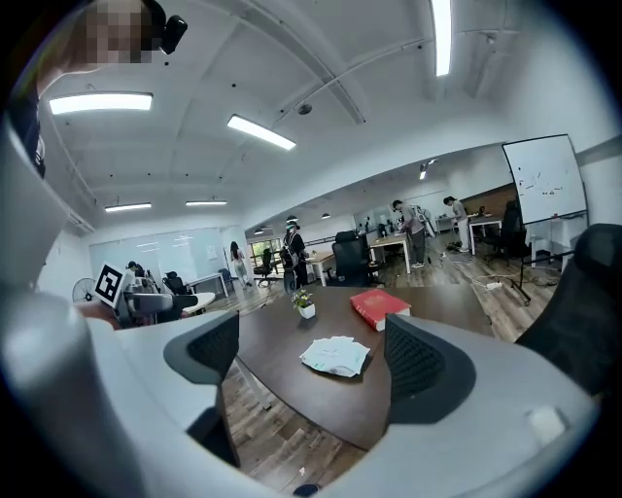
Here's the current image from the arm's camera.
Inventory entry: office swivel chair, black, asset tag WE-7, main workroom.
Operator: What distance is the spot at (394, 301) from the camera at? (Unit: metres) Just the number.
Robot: 0.60
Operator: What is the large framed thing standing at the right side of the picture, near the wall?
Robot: A whiteboard
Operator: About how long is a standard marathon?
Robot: A marathon is about 42.2 kilometres long, or roughly 26.2 miles.
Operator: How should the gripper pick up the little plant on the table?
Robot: Grip it gently by its pot and keep it upright so the leaves aren't crushed.
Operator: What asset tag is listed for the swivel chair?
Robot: WE-7
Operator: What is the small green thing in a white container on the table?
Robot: A potted plant
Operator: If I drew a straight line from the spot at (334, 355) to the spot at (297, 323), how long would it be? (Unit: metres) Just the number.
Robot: 0.36
